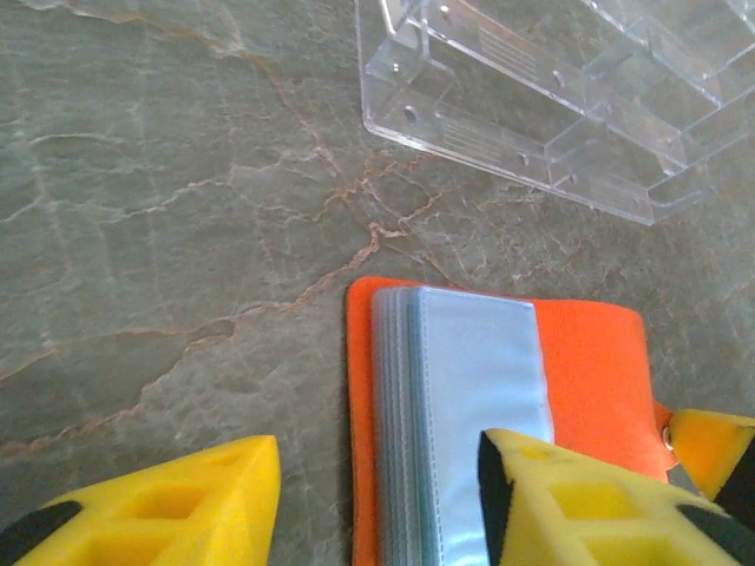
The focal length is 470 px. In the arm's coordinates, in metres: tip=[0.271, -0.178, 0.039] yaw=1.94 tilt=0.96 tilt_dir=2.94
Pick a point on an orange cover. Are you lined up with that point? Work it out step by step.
Orange cover: at (609, 419)
Going straight down, the gripper lands at: (308, 451)
Gap right in the picture ≈ 0.130 m
Gap up in the picture ≈ 0.010 m
Picture right, in the arm's axes = (cos(yaw), sin(yaw)) = (cos(1.94), sin(1.94)) = (-0.361, 0.933)
Picture up, in the arm's axes = (-sin(yaw), cos(yaw)) = (-0.933, -0.361)
Move = gap right · picture right + gap up · picture up = 0.130 · (-0.361, 0.933) + 0.010 · (-0.933, -0.361) = (-0.056, 0.118) m
New position = tip + move = (0.271, -0.178) + (-0.056, 0.118) = (0.215, -0.060) m
Distance to move = √((-0.056)² + 0.118²) = 0.131 m
Lined up (within 0.02 m)? 0.131 ≥ 0.02, so no
